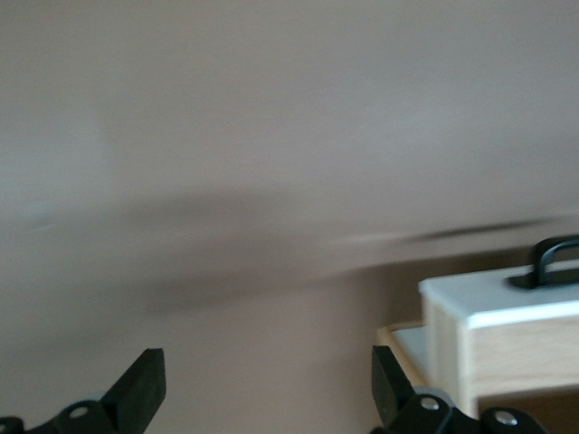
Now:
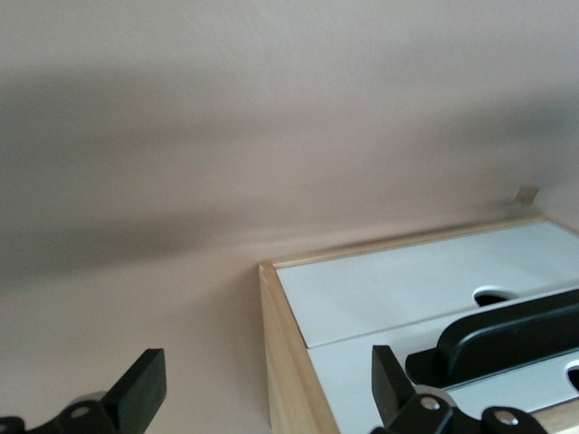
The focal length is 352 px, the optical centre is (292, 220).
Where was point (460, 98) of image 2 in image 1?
[533, 200]
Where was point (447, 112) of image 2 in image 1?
[524, 211]
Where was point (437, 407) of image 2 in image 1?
on the gripper
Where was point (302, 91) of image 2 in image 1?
[412, 202]
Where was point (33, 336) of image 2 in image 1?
[222, 371]
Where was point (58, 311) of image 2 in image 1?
[240, 353]
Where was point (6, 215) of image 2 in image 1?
[226, 282]
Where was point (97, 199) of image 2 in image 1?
[278, 273]
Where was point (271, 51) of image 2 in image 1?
[392, 179]
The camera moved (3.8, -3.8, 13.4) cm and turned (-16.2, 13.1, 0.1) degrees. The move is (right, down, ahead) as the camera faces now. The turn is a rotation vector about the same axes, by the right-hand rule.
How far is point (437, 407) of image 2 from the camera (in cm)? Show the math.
Same point in image 1: it moves with the camera, so can't triangulate
Depth ≈ 10.1 cm
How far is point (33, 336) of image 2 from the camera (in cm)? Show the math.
Same point in image 1: (222, 371)
Lens distortion: small
Corrected for the turn = (222, 371) rotated by (16.2, -13.1, -0.1) degrees = (142, 270)
Parallax in x = 142 − 33 = 109 px
Pixels from centre = 142 − 292 = -150 px
Depth = (focal length × move right − pixels from centre × move ahead) / parallax = (352 × 3.8 − (-150) × 13.4) / 109 = (1337.6 − (-2010)) / 109 = 3347.6 / 109 = 30.7 cm
